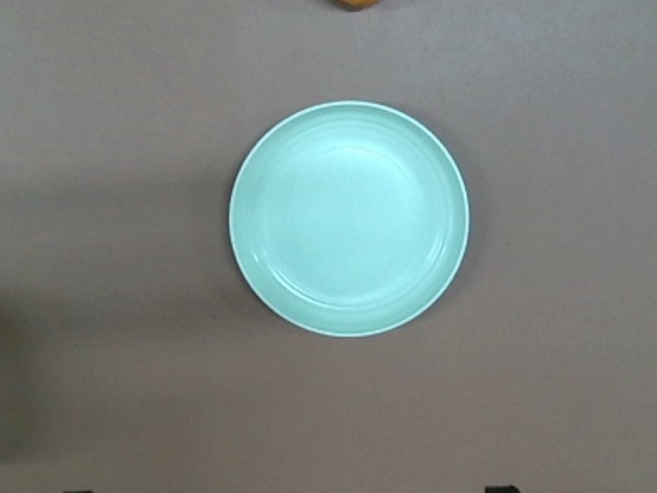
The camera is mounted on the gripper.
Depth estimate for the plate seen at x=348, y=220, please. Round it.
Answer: about 22 in
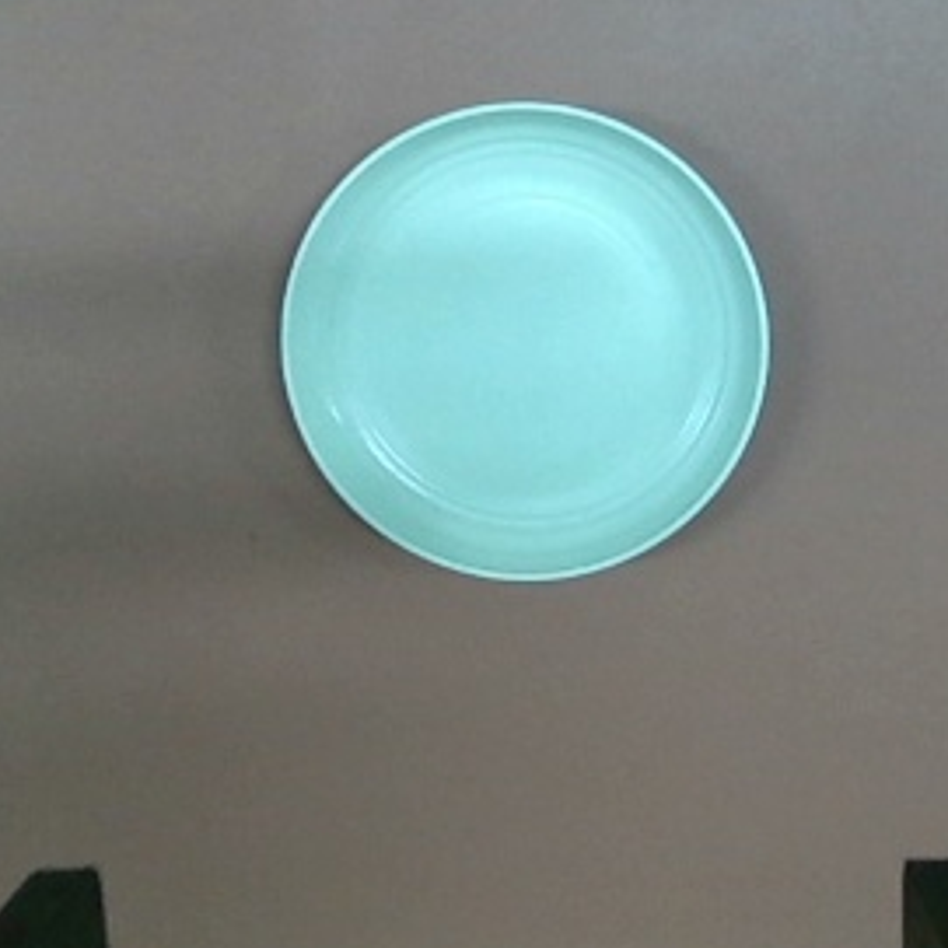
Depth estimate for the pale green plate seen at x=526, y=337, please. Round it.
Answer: about 22 in
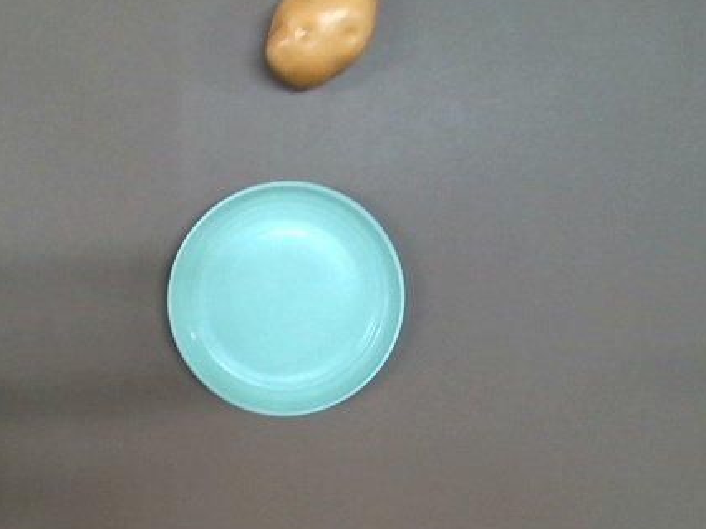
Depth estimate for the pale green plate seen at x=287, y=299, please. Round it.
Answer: about 22 in
